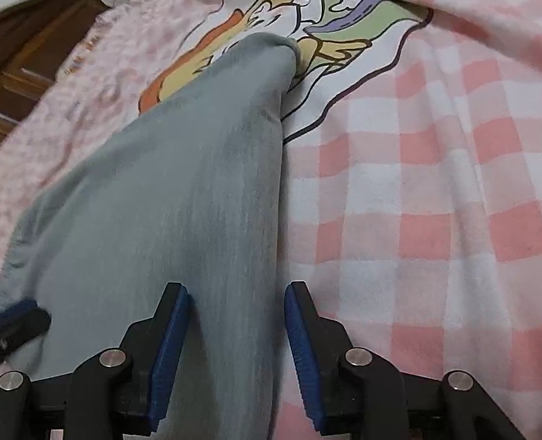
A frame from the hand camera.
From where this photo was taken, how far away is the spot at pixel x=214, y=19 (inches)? Around 13.3 in.
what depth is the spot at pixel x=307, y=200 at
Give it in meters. 0.124 m from the camera.
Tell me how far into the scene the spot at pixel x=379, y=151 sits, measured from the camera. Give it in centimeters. That's 11.7 cm.
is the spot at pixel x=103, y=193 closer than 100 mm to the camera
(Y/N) N
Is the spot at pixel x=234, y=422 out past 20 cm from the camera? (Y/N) N
